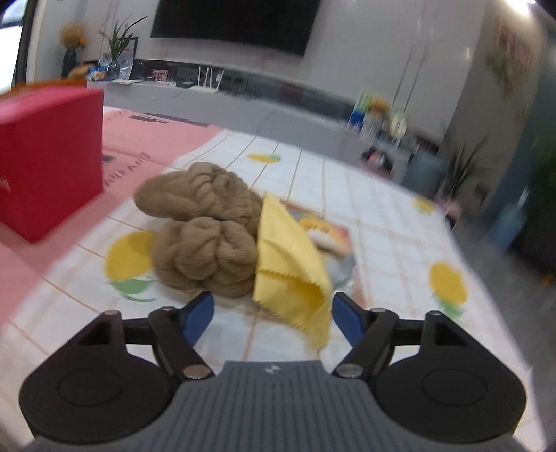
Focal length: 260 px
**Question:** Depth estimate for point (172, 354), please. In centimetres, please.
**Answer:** 6.3 centimetres from the camera.

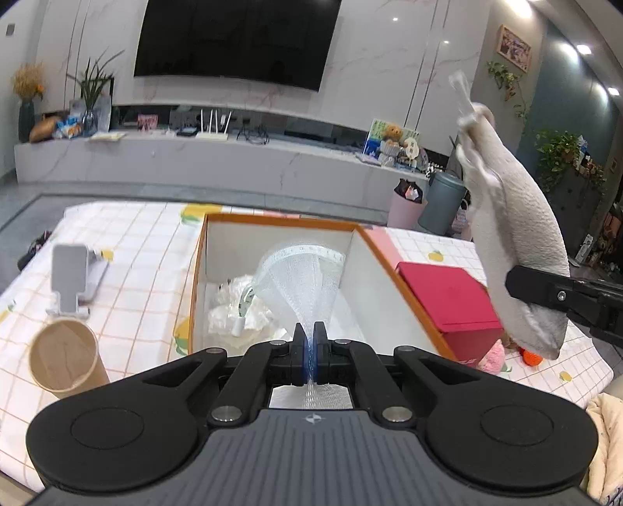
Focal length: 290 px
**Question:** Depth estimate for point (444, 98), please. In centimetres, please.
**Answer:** 173.2 centimetres from the camera.

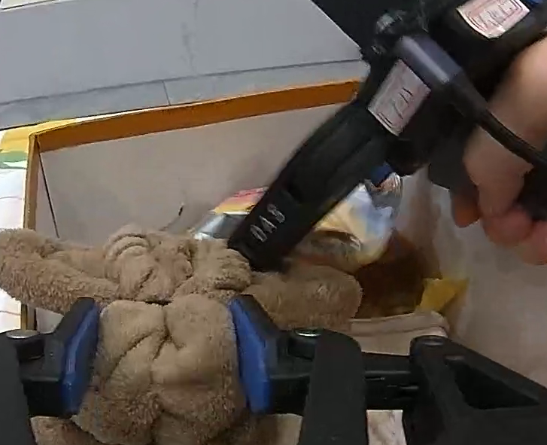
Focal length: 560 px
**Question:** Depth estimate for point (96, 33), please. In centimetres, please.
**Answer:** 152.6 centimetres from the camera.

